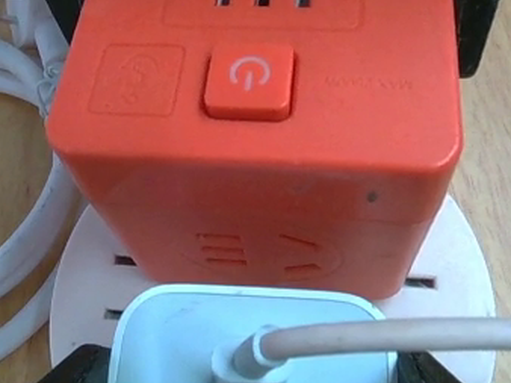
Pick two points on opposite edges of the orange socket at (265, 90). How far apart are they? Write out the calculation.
Physical span ≈ 5.7 cm
Edge pixels: (58, 90), (458, 90)
Span in the image = 458 − 58 = 400 px
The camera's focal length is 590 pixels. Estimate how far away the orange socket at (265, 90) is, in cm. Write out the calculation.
Depth = focal length × physical span ÷ span in the image = 590 × 5.7 ÷ 400 = 8.4 cm
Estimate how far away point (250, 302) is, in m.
0.088
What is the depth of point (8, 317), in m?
0.163
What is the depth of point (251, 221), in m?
0.096
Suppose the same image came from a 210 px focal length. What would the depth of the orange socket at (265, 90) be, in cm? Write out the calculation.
Depth = focal length × physical span ÷ span in the image = 210 × 5.7 ÷ 400 = 3.0 cm
